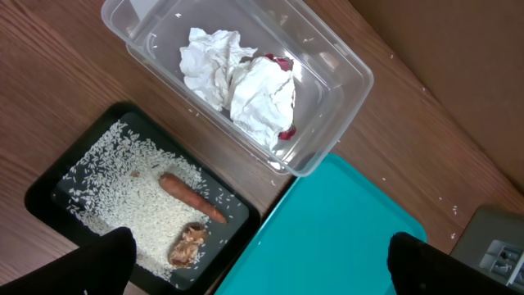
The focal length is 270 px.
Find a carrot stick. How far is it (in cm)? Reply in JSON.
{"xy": [173, 185], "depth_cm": 38.4}
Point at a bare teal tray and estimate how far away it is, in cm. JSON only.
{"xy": [315, 253], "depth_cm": 46.8}
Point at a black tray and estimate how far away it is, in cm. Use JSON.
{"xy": [46, 196], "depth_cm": 36.2}
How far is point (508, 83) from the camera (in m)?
0.401
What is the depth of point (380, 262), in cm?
50.2
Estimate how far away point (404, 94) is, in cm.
51.2
